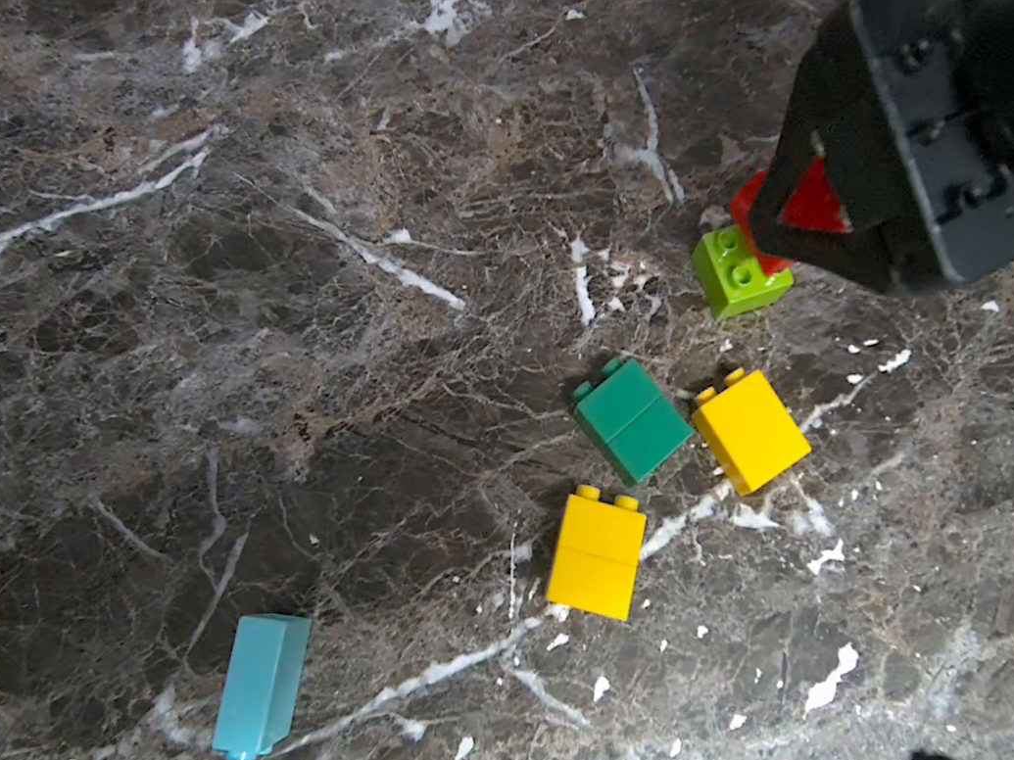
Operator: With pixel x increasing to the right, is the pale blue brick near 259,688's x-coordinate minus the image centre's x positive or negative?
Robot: negative
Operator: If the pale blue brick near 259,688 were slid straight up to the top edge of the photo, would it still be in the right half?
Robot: no
